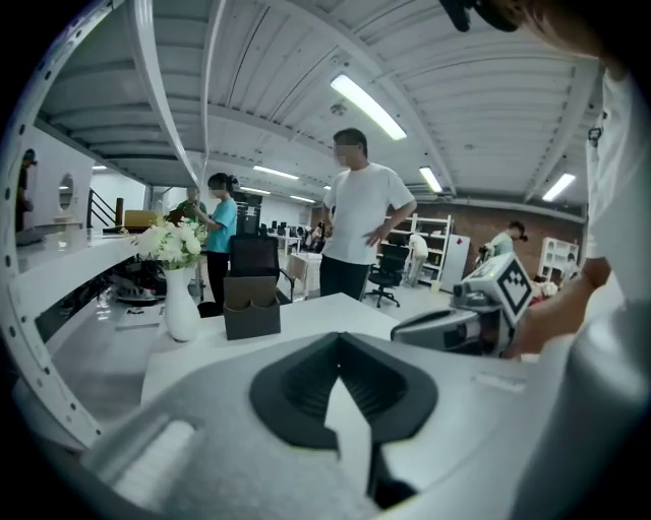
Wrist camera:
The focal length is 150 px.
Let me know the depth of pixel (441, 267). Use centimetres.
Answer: 357.7 centimetres
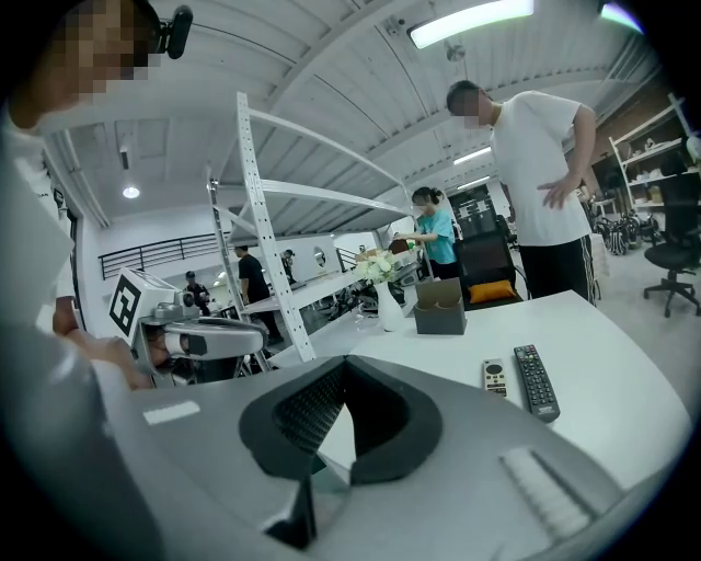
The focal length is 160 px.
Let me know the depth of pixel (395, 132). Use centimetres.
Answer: 216.1 centimetres
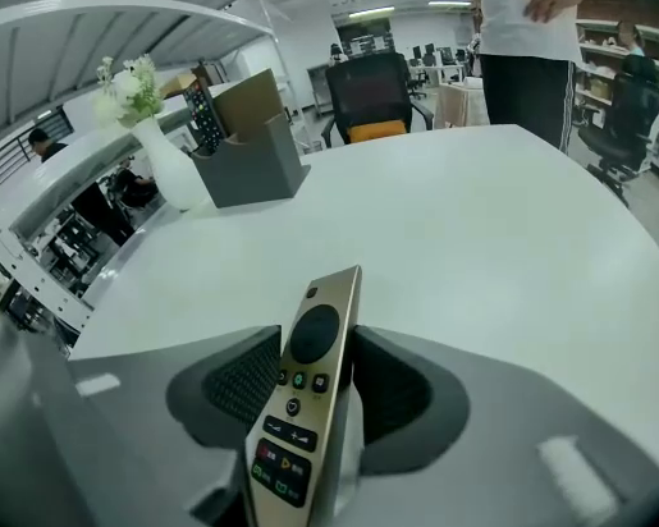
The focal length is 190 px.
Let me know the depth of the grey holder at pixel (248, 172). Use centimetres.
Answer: 23.6 centimetres
